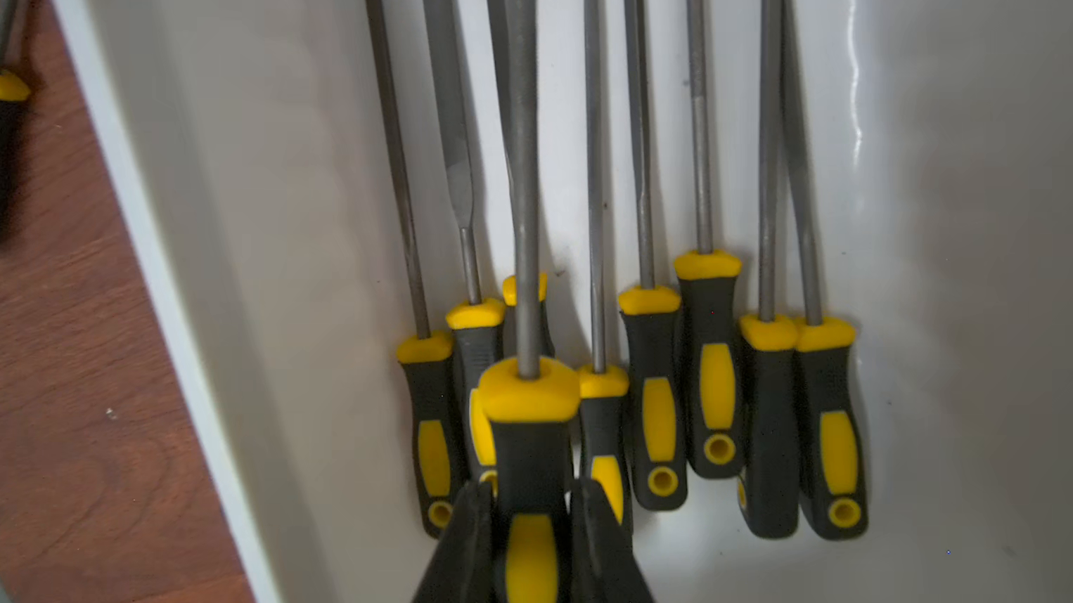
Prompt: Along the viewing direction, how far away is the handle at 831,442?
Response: 5 in, roughly.

